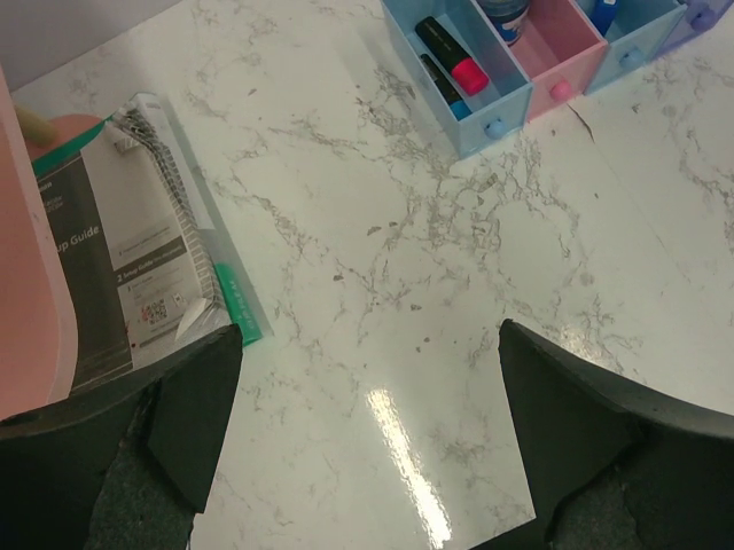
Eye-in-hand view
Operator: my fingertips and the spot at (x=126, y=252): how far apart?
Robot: 39.2 centimeters
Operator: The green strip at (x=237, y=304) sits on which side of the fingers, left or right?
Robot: left
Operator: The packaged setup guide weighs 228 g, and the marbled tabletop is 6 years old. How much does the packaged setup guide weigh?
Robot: The packaged setup guide weighs 228 g.
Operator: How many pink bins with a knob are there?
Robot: Just one
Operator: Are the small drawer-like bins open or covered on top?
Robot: Open
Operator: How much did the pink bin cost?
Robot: I can't tell the pink bin's price from the photo.
